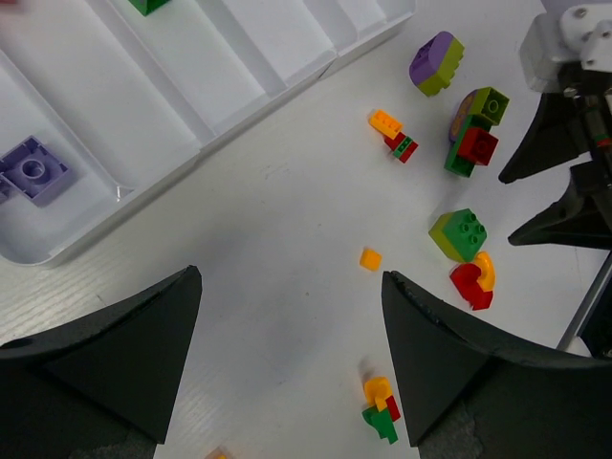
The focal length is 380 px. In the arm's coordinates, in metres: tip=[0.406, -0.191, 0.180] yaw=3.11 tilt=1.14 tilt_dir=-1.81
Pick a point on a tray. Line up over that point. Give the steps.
Tray: pixel (240, 106)
Going straight down, the gripper lands at: (212, 293)
Offset right in the image ≈ 0.013 m
Offset up in the image ≈ 0.162 m
Image right, in the arm's axes = (cos(yaw), sin(yaw)) = (cos(3.11), sin(3.11)) = (-1.000, 0.032)
Image up, in the arm's axes = (-sin(yaw), cos(yaw)) = (-0.032, -1.000)
Move = offset right · image right + offset up · image up = 0.013 · (-1.000, 0.032) + 0.162 · (-0.032, -1.000) = (-0.018, -0.162) m
New position = tip + move = (0.406, -0.191) + (-0.018, -0.162) = (0.388, -0.353) m
Length of the move = √((-0.018)² + (-0.162)²) = 0.163 m
Lined up before the move (within 0.02 m)? 0.163 ≥ 0.02, so no
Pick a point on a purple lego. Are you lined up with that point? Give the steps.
Purple lego: pixel (33, 171)
Going straight down, the gripper lands at: (212, 293)
Offset right in the image ≈ -0.127 m
Offset up in the image ≈ 0.076 m
Image right, in the arm's axes = (cos(yaw), sin(yaw)) = (cos(3.11), sin(3.11)) = (-1.000, 0.032)
Image up, in the arm's axes = (-sin(yaw), cos(yaw)) = (-0.032, -1.000)
Move = offset right · image right + offset up · image up = -0.127 · (-1.000, 0.032) + 0.076 · (-0.032, -1.000) = (0.125, -0.080) m
New position = tip + move = (0.406, -0.191) + (0.125, -0.080) = (0.531, -0.271) m
Length of the move = √(0.125² + (-0.080)²) = 0.148 m
Lined up (within 0.02 m)? 0.148 ≥ 0.02, so no
